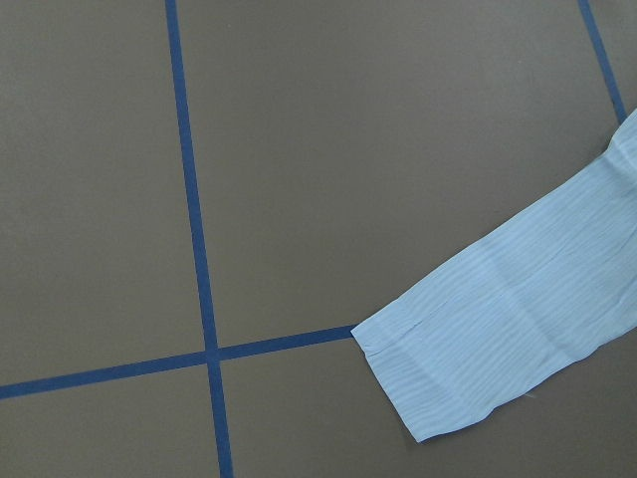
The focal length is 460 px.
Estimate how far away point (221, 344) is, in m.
0.375
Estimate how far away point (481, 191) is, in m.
0.411
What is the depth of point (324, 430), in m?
0.364
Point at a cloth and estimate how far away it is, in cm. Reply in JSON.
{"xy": [521, 306], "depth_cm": 38.9}
